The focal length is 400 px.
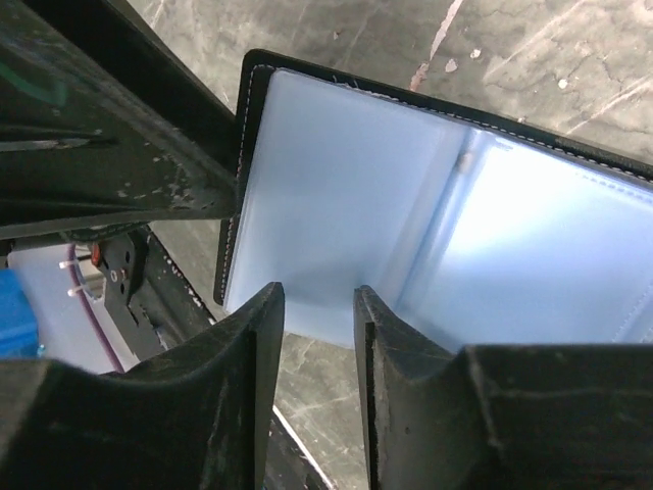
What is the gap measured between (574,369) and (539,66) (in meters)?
0.11

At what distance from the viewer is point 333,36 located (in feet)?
0.54

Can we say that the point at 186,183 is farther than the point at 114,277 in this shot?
No

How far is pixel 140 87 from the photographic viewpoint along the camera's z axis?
0.13 metres

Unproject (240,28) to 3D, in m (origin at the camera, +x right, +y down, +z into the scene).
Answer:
(-0.047, -0.107, 0.199)

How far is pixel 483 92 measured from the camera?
0.422ft

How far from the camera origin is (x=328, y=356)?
0.644 ft

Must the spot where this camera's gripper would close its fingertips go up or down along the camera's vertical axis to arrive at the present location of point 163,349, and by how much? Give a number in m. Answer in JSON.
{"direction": "down", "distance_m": 0.066}

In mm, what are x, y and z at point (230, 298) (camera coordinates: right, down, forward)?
(-41, 22, 157)

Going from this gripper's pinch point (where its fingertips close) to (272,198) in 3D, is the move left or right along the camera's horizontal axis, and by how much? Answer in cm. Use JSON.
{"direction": "left", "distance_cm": 1.8}

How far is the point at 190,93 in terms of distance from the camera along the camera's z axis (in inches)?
5.49

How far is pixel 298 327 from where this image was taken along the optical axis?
0.16 metres

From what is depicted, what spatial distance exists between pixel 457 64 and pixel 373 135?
0.128 ft

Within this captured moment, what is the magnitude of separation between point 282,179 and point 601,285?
0.329 feet

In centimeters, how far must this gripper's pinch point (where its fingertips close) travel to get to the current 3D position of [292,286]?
1.3

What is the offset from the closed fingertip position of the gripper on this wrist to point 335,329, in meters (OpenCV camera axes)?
(0.003, 0.017, 0.007)

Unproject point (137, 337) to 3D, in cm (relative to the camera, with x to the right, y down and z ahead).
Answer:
(-16.8, 8.1, 33.9)

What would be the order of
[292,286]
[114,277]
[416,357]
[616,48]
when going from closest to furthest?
[416,357] < [616,48] < [292,286] < [114,277]

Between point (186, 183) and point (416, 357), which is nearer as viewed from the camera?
point (416, 357)

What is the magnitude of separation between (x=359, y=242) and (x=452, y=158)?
0.136 ft

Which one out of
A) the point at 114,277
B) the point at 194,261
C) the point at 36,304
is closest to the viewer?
the point at 194,261

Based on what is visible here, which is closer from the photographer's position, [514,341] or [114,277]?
[514,341]

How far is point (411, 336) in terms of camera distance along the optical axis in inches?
3.57

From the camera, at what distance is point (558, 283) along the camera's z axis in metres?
0.12

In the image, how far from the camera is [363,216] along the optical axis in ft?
0.45

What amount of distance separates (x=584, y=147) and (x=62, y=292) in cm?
54.0
